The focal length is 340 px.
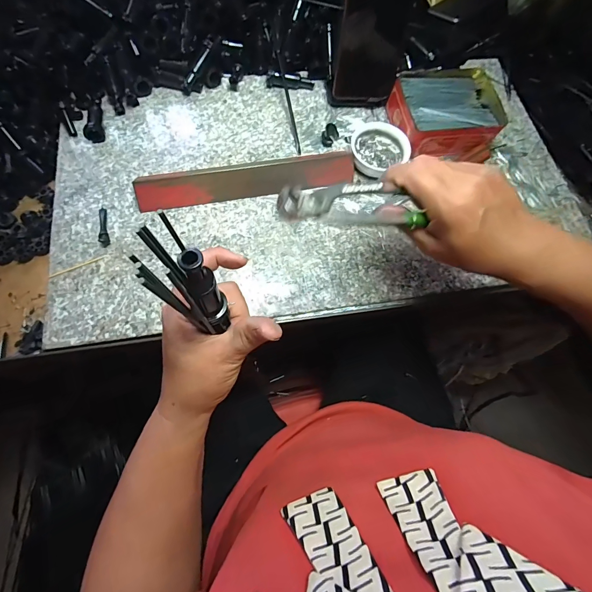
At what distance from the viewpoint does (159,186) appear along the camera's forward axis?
37.3 cm

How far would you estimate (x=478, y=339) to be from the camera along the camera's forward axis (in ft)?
2.925

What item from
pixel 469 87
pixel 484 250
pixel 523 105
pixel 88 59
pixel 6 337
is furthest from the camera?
pixel 523 105

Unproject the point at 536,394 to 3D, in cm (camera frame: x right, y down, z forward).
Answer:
(75.9, 30.3, 117.3)

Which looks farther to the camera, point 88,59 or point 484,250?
point 88,59

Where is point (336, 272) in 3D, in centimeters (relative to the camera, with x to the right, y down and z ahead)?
(4.4, -2.9, 38.7)

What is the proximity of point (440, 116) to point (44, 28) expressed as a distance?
0.512 m

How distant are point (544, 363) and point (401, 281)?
3.196 ft

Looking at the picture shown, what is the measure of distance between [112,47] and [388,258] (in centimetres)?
44.1

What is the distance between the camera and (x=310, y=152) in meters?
0.432

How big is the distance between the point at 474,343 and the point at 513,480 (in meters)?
0.729

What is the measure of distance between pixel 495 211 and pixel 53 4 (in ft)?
1.900

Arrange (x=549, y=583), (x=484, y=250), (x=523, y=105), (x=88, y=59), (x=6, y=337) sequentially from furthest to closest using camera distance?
(x=523, y=105)
(x=88, y=59)
(x=6, y=337)
(x=484, y=250)
(x=549, y=583)

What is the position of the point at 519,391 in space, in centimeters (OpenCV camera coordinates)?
(72.7, 30.4, 120.6)

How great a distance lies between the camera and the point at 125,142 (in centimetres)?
40.6

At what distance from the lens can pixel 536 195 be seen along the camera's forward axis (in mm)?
455

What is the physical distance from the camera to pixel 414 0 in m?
0.443

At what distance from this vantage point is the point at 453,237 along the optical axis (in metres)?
0.267

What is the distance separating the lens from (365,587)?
0.646 ft

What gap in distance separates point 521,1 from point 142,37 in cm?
58.6

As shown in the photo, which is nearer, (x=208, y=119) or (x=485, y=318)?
(x=208, y=119)

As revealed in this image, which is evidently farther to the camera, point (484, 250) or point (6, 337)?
point (6, 337)

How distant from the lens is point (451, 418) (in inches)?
21.02
